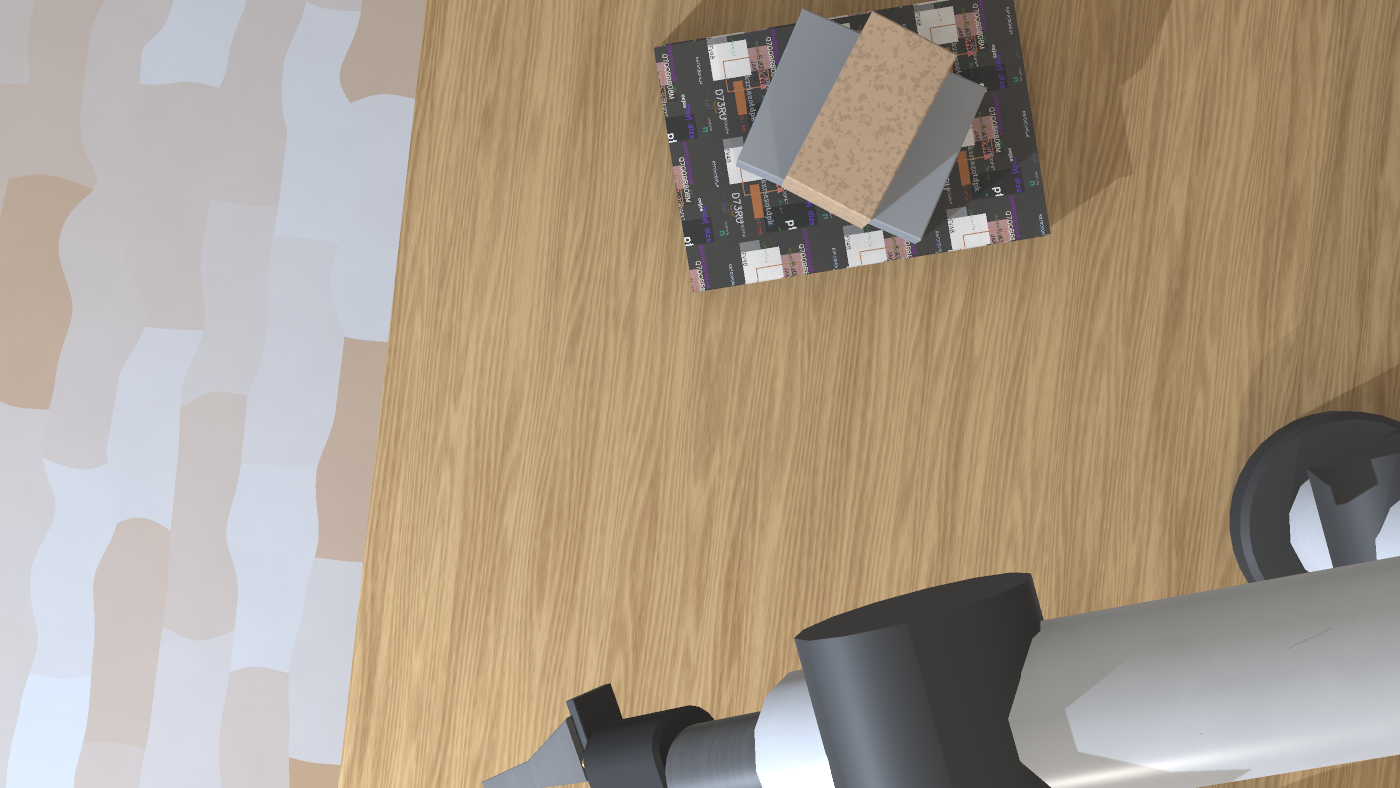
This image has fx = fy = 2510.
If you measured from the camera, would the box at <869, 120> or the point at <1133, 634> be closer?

point at <1133, 634>

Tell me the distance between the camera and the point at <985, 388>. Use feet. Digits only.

4.5

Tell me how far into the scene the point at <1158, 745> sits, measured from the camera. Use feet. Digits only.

2.9

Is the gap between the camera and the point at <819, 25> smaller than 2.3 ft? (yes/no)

No

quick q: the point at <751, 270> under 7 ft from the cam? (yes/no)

Yes

